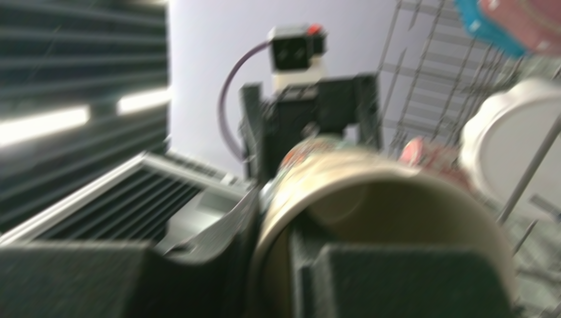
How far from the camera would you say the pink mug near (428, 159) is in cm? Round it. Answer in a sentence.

From the viewpoint of this photo, the pink mug near (428, 159) is 47 centimetres away.

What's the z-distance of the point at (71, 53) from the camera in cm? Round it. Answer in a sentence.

The camera sees the point at (71, 53) at a depth of 233 centimetres.

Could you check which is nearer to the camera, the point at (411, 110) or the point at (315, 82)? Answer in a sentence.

Of the point at (411, 110) and the point at (315, 82), the camera is closer to the point at (315, 82).

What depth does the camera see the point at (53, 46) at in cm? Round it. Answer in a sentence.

The estimated depth of the point at (53, 46) from the camera is 219 centimetres.

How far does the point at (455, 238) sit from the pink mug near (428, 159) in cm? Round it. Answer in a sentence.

The straight-line distance between the pink mug near (428, 159) and the point at (455, 238) is 40 centimetres.

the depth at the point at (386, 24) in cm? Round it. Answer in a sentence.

From the viewpoint of this photo, the point at (386, 24) is 67 centimetres away.

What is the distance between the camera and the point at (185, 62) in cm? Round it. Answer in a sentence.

From where the picture was taken, the point at (185, 62) is about 89 centimetres away.

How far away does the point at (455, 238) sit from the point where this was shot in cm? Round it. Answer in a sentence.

The camera is separated from the point at (455, 238) by 12 centimetres.

